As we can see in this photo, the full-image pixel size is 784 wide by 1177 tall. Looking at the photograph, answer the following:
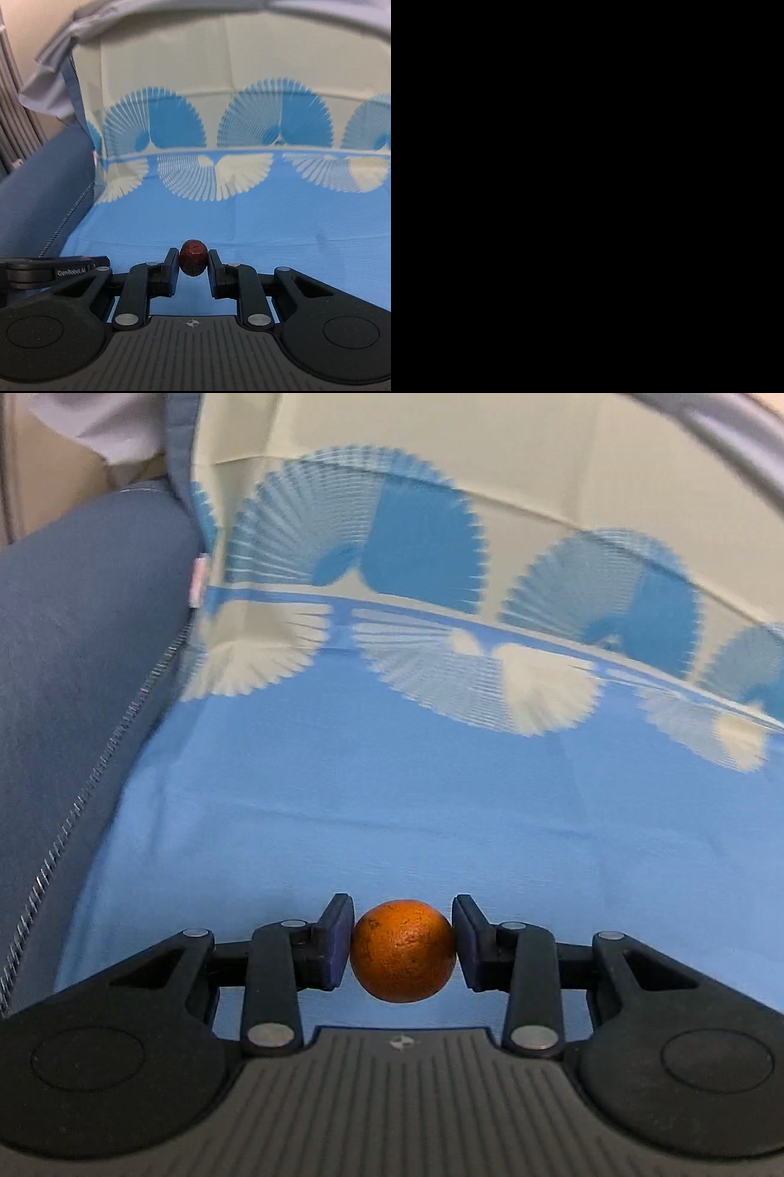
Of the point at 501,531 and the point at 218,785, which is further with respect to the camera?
the point at 501,531

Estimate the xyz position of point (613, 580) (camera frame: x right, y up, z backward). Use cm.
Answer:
(24.4, 22.8, -41.7)

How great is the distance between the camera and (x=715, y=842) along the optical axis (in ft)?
1.085

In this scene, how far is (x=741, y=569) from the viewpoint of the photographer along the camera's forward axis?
0.388m

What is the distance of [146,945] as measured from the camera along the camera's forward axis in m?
0.216

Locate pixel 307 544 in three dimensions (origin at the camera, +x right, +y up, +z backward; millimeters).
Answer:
(-83, 234, -387)

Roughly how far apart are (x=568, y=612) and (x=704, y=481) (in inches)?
10.07

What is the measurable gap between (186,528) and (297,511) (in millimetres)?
107

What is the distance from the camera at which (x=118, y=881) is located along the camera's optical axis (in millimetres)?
234

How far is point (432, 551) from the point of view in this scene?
1.323 feet

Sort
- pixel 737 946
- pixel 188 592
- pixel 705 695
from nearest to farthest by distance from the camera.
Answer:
1. pixel 737 946
2. pixel 188 592
3. pixel 705 695

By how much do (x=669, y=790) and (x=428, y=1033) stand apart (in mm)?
399

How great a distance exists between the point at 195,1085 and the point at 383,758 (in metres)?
0.307

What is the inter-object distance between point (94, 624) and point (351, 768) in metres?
0.214

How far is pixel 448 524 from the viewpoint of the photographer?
1.270ft

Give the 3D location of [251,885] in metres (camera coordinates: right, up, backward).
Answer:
(-0.085, -0.060, -0.256)

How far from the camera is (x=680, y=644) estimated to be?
459mm

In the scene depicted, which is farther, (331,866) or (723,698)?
(723,698)

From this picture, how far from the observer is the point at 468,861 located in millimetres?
294

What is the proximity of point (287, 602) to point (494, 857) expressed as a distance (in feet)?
1.026

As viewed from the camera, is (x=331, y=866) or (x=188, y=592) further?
(x=188, y=592)

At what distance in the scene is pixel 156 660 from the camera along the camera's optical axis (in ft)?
1.078

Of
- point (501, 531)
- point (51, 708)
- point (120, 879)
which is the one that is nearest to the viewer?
point (51, 708)
